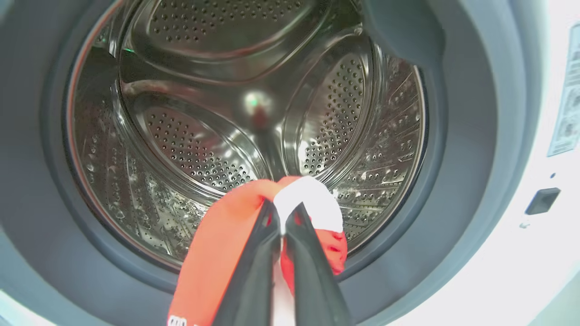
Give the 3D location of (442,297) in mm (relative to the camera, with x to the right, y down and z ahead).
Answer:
(145, 119, 204)

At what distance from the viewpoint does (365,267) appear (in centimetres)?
26.9

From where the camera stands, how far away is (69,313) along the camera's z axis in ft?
0.577

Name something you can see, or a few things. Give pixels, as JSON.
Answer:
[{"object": "steel drum", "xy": [227, 113]}]

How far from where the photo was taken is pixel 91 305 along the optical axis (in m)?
0.189

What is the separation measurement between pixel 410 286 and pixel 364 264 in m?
0.060

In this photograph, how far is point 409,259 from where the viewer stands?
0.238m

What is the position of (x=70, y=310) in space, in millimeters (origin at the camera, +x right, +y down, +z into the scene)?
(-189, 118, 176)

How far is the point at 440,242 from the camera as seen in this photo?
21.2 cm

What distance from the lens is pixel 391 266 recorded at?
9.86 inches

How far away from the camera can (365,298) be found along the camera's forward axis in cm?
24.4

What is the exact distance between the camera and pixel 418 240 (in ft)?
0.777
